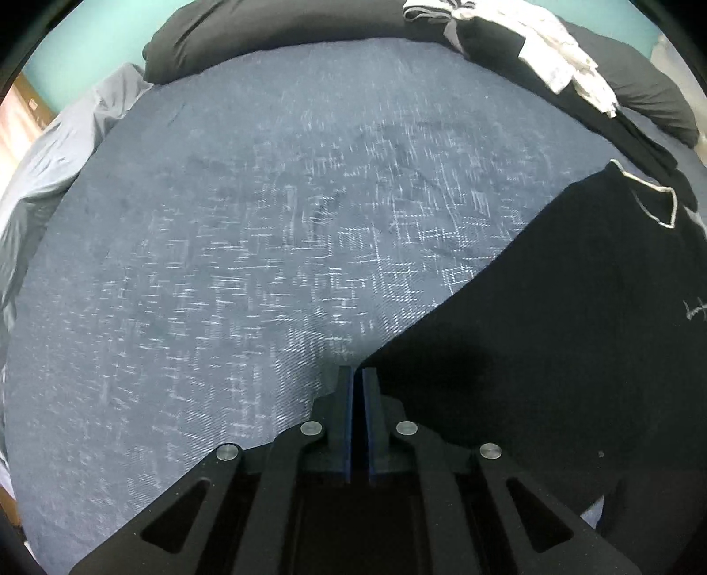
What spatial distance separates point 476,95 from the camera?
0.241 m

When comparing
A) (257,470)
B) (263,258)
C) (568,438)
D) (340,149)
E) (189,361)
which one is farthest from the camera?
(340,149)

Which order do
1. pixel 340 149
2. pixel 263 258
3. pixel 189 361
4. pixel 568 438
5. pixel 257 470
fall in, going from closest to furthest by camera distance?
pixel 257 470, pixel 568 438, pixel 189 361, pixel 263 258, pixel 340 149

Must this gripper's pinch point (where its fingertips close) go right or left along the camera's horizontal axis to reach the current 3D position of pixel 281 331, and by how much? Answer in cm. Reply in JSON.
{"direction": "left", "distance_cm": 3.8}

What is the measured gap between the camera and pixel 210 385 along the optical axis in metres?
0.130

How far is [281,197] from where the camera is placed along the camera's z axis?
0.595ft

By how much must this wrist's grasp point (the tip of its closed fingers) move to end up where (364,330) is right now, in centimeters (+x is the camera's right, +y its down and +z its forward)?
(0.6, -2.0, 0.8)

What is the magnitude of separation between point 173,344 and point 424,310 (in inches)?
5.95

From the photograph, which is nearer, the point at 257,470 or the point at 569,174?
the point at 257,470

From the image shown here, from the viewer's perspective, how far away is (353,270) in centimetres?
15.3

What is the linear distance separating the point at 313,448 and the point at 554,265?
0.157 m

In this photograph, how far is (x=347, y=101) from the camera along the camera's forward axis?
239 millimetres

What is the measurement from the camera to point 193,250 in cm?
17.0

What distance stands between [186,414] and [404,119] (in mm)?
292

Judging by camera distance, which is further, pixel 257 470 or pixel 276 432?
pixel 276 432

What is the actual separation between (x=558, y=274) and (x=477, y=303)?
0.195 feet

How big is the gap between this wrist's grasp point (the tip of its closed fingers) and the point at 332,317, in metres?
0.031

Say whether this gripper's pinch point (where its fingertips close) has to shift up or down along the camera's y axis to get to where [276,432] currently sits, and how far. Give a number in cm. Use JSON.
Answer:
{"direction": "down", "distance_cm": 2.9}

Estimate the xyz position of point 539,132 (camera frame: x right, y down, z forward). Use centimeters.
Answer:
(20.9, -19.0, 20.9)

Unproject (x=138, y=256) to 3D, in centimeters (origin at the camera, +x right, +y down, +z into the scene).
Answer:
(-18.1, -3.8, 17.5)

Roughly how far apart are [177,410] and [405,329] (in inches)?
5.43

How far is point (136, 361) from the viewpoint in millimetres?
138

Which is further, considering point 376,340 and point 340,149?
point 340,149

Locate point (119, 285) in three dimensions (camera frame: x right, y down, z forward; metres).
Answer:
(-0.194, -0.013, 0.164)

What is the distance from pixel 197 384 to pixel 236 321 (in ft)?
0.144

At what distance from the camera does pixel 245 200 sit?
0.185 meters

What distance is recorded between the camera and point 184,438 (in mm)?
118
